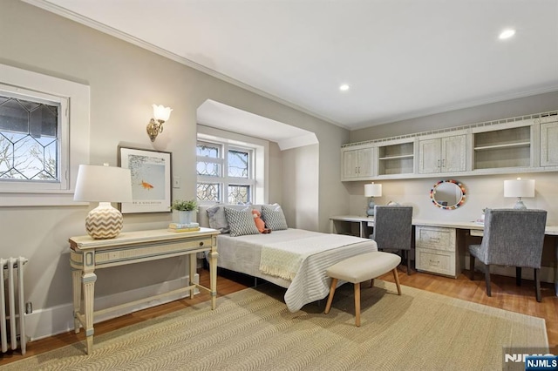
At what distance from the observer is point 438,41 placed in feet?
7.93

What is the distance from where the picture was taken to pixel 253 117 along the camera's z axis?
364 cm

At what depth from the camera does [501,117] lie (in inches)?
146

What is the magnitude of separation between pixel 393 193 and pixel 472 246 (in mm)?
1562

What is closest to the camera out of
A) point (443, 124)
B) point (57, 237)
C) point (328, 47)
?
point (57, 237)

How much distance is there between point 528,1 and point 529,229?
214 cm

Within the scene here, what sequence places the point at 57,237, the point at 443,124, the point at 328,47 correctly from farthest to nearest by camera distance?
the point at 443,124 → the point at 328,47 → the point at 57,237

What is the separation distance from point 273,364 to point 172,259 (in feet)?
5.12

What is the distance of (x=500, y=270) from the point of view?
147 inches

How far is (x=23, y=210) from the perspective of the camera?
6.36ft

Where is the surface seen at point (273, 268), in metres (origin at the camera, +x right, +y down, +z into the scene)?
(-0.06, 0.83, 2.62)

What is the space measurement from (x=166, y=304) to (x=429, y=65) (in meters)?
3.73

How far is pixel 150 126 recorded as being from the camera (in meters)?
2.57

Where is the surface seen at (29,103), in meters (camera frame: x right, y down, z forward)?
(-1.93, -0.64, 2.03)

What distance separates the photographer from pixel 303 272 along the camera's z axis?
2.34 m

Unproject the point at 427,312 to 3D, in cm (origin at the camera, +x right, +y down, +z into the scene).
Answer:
(140, 119, 246)

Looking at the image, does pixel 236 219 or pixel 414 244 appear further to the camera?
pixel 414 244

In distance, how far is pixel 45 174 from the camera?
207 centimetres

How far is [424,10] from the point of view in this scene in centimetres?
203

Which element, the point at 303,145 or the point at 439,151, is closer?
the point at 439,151

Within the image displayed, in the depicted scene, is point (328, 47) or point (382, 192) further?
point (382, 192)

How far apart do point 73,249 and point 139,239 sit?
470 millimetres

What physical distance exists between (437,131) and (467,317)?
280 cm
